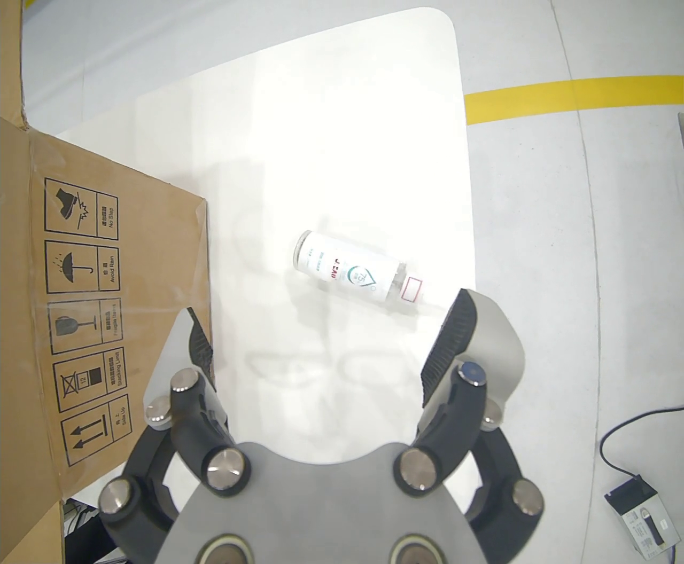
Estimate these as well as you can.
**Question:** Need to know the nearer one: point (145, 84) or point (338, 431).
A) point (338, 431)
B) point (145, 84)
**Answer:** A

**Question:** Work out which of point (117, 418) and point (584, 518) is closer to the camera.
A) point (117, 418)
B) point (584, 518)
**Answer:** A

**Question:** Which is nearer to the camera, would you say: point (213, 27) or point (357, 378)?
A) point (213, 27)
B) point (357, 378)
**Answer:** B

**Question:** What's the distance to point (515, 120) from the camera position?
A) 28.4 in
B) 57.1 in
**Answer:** A

